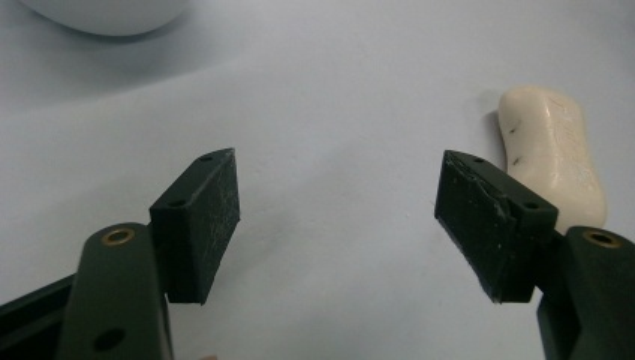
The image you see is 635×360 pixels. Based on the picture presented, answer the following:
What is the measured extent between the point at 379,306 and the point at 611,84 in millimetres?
290

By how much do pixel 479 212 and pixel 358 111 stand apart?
0.108 meters

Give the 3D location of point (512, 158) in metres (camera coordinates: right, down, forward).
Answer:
(0.108, -0.012, 0.179)

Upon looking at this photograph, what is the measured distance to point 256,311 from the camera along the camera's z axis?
12.2 cm

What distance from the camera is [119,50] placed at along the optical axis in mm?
156

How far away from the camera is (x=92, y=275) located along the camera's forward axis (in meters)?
0.061

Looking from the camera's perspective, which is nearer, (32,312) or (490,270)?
(32,312)

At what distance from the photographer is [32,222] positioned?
11.5 centimetres

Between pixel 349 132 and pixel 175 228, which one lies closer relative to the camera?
pixel 175 228

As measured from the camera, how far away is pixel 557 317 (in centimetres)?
6.6

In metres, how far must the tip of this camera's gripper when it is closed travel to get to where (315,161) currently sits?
0.052

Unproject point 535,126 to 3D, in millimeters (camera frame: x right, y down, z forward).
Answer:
(119, -29, 176)

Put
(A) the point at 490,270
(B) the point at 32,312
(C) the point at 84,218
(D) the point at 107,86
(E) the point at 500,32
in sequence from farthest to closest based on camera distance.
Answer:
1. (E) the point at 500,32
2. (D) the point at 107,86
3. (C) the point at 84,218
4. (A) the point at 490,270
5. (B) the point at 32,312

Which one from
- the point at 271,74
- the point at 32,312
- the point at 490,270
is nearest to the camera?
the point at 32,312

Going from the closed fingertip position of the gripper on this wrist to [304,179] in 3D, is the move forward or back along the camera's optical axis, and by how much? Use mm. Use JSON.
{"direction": "forward", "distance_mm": 45}

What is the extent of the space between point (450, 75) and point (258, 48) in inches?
5.02

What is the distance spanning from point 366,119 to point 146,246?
0.449 feet

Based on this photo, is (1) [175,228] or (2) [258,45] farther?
(2) [258,45]

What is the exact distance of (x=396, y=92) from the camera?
0.196 metres

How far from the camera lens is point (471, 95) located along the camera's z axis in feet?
0.703

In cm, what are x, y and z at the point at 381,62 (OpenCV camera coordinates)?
(4.0, -7.4, 20.4)

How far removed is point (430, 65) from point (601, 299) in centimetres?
19.2

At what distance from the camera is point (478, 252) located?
0.284ft

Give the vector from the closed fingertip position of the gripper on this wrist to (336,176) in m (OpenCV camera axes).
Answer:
(0.004, 0.003, 0.051)

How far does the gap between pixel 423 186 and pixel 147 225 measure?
0.134 m

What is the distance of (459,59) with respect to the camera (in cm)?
22.8

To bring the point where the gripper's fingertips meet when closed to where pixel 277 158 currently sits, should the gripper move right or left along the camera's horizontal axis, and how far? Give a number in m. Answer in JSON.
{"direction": "left", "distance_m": 0.024}
